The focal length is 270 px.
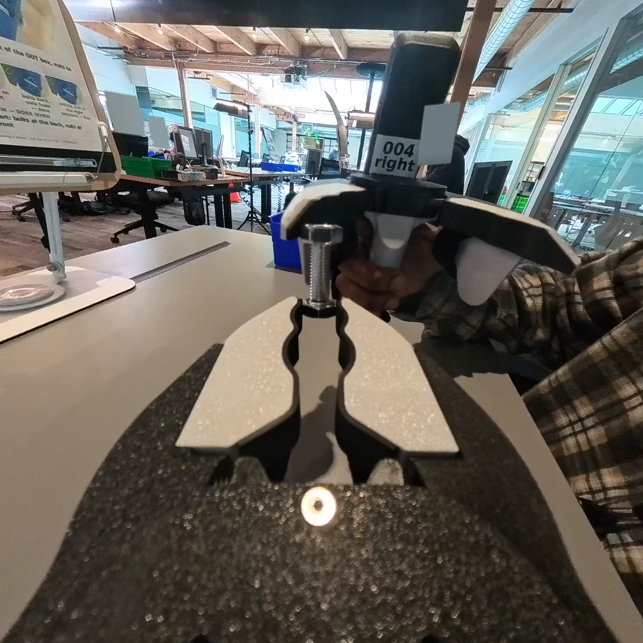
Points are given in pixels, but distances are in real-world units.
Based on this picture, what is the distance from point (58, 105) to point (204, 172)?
7.889 ft

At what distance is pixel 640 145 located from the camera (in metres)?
2.657

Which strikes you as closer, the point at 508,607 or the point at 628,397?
the point at 508,607

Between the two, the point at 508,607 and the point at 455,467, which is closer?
the point at 508,607

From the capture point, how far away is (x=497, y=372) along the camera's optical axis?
34.5 cm

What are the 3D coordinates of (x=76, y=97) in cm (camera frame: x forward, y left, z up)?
(35.8, 32.5, 29.8)

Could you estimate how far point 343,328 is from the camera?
111 mm

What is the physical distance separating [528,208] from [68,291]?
4634 mm

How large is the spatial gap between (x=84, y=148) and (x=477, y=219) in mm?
502

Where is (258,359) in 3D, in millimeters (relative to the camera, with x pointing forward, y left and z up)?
(88, 21, -12)

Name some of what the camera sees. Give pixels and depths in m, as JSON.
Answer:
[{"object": "nut", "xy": [317, 303], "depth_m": 0.126}, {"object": "white stand", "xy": [52, 243], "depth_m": 0.410}, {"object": "silver bolt", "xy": [320, 268], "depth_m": 0.117}, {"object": "grey table", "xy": [122, 348], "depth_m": 0.311}]

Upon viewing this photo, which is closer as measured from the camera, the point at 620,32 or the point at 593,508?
the point at 593,508

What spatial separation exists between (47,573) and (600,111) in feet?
16.474

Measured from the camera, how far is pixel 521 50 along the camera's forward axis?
467.2 cm

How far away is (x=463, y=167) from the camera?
5.558 ft

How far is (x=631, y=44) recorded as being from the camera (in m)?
2.668

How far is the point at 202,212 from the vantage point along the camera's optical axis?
11.066ft

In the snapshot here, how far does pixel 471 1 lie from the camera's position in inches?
135.06
